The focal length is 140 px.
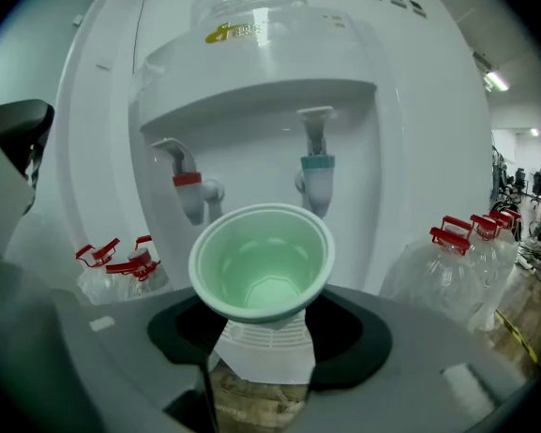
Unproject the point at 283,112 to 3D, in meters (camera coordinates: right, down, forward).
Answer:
(0.013, -0.100, 0.118)

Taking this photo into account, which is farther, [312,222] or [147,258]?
[147,258]

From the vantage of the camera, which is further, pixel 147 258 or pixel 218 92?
pixel 147 258

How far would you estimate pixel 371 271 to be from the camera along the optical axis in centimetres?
14.4

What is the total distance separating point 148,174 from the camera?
0.131m

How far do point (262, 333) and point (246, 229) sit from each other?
191 mm

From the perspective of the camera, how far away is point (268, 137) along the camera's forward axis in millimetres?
130

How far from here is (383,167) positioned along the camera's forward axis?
0.106m

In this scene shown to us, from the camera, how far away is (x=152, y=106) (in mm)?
97

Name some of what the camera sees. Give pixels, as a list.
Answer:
- white water dispenser (266,86)
- pale green cup (262,264)

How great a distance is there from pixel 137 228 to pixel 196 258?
2.419 ft

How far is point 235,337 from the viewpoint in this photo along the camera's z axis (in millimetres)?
174

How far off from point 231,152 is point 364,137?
0.137m

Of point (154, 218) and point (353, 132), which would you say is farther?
point (154, 218)

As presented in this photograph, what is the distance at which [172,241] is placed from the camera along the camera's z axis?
164 mm

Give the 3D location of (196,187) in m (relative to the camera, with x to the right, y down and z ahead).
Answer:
(-0.062, -0.024, 0.109)

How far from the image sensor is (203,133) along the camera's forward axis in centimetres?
13.1

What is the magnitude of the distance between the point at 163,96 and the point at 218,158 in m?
0.091
